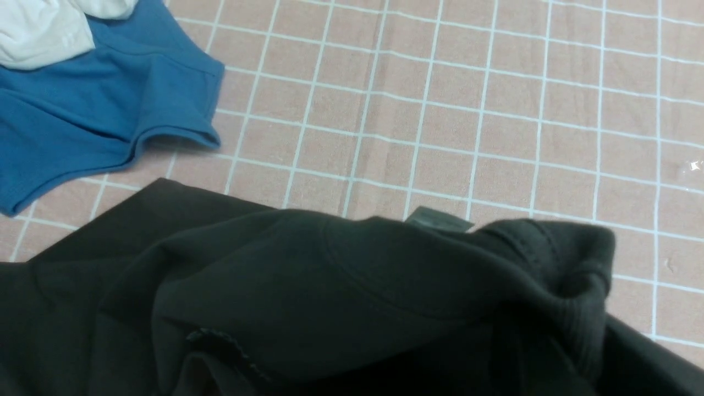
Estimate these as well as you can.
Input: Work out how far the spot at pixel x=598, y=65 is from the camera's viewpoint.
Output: 43.0 centimeters
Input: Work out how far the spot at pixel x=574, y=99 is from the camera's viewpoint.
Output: 42.0 centimeters
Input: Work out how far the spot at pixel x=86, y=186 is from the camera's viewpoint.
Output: 41.1 centimeters
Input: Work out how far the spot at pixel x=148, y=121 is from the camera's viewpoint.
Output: 38.7 centimeters
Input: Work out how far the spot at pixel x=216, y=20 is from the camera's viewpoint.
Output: 46.0 centimeters
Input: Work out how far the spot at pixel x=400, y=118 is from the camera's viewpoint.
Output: 42.1 centimeters
